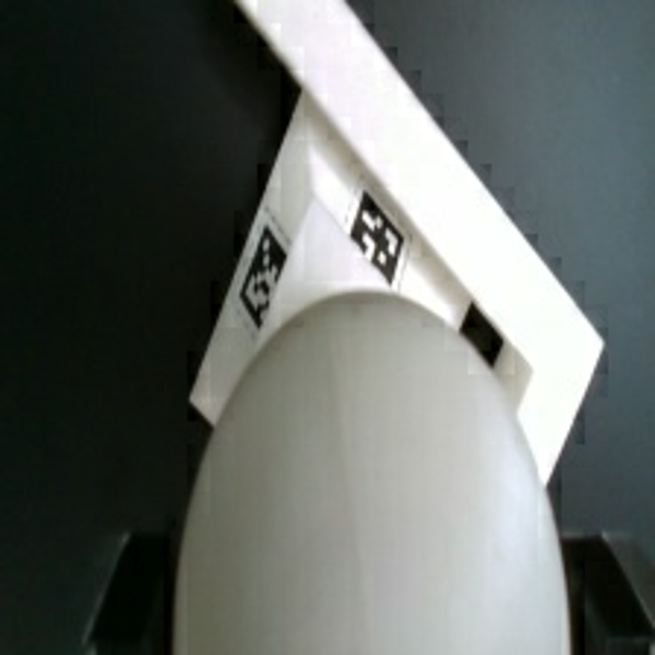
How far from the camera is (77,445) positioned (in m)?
0.204

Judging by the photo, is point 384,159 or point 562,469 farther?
point 562,469

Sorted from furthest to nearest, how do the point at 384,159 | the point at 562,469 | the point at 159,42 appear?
1. the point at 562,469
2. the point at 159,42
3. the point at 384,159

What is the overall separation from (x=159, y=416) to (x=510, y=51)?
0.172 metres

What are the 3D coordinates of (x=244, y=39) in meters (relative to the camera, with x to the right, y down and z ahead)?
(-0.035, -0.064, 0.187)

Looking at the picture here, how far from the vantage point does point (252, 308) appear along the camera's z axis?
17.8 cm

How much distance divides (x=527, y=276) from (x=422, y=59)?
65mm

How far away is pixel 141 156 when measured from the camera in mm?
191

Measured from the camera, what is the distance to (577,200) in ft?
0.650

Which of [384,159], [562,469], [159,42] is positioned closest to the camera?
[384,159]

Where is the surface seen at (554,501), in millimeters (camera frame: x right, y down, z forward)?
(101, 46, 212)

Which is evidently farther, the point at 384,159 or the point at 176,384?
the point at 176,384

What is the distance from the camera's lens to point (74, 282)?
0.196 meters

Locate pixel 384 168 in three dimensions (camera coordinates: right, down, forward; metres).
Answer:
(0.018, -0.030, 0.162)

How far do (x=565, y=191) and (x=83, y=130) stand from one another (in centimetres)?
20.1

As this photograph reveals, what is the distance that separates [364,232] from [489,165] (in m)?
0.061

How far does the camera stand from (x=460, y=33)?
189 mm

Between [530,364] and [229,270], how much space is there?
0.122m

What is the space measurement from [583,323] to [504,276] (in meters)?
0.033

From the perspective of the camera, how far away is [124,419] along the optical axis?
20.3 centimetres

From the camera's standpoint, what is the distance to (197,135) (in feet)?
0.625

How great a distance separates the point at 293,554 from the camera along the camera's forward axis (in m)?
0.059
